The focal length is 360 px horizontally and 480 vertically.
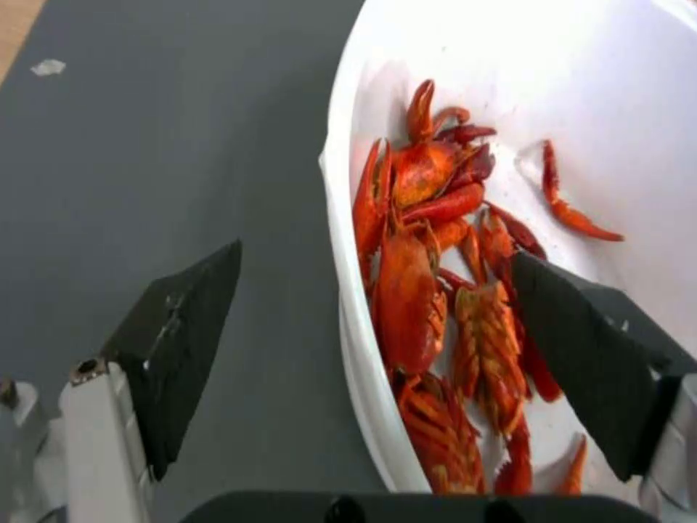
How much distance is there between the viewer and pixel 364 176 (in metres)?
0.169

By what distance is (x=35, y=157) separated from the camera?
0.582 feet

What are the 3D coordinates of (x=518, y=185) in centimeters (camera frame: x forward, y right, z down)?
(22.7, 11.0, -3.8)

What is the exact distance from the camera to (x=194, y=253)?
0.181 meters

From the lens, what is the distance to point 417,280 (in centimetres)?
15.4

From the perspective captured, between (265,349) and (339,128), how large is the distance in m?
0.099

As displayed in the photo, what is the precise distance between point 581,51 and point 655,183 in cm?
6.8

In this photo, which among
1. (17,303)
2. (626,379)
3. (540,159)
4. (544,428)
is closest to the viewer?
(626,379)

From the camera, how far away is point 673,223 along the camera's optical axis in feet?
0.620

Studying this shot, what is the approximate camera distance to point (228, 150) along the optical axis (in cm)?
20.5

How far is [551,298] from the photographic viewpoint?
10.4 centimetres

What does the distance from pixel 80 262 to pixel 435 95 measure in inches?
7.42

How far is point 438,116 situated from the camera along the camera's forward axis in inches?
7.80

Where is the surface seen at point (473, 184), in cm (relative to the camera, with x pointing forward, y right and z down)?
(19.7, 7.0, -3.3)

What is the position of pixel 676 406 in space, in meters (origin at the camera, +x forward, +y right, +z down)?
(0.071, 0.067, 0.022)

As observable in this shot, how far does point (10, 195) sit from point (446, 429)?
8.59 inches

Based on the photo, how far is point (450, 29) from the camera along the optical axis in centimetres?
16.5

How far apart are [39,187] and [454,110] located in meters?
0.219

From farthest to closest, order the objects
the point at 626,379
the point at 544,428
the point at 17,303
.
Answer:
the point at 544,428, the point at 17,303, the point at 626,379

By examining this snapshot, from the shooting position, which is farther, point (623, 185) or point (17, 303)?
point (623, 185)

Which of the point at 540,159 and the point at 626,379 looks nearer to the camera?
the point at 626,379

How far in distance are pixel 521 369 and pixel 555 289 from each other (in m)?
0.076
